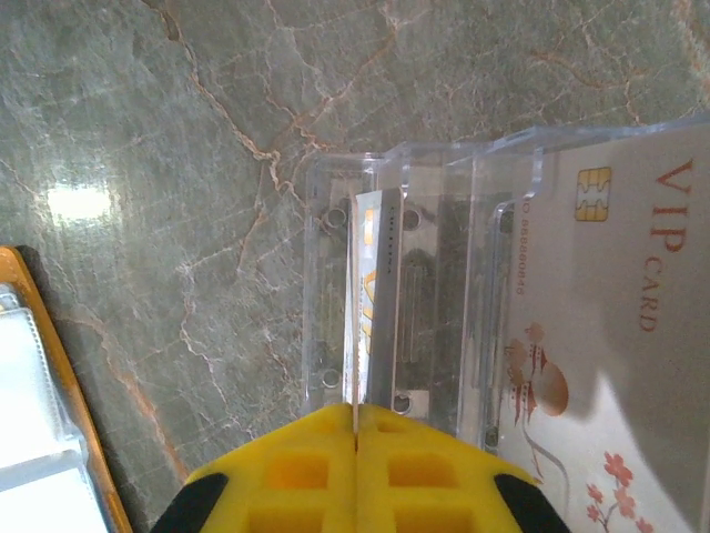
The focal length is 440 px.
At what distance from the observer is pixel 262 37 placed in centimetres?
15.7

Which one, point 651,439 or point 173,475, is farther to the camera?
point 173,475

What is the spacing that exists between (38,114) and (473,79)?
16.1cm

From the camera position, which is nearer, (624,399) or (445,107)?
(624,399)

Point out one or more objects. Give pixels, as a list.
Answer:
- clear tray (316, 278)

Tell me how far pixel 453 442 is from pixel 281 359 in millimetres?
106

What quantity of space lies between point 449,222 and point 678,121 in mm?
96

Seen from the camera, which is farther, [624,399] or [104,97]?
[104,97]

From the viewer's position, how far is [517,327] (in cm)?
11.4

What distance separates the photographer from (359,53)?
158mm

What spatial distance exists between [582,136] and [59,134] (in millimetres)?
195

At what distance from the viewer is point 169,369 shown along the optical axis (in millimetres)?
168

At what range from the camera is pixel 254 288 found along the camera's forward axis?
166mm

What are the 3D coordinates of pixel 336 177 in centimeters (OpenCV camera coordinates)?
(-0.8, -3.2, 16.1)

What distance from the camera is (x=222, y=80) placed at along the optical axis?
15.8cm

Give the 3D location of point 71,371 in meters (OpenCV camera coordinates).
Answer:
(-0.112, 0.042, 0.167)

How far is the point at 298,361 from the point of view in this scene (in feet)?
0.552

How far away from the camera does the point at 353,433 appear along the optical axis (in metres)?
0.076
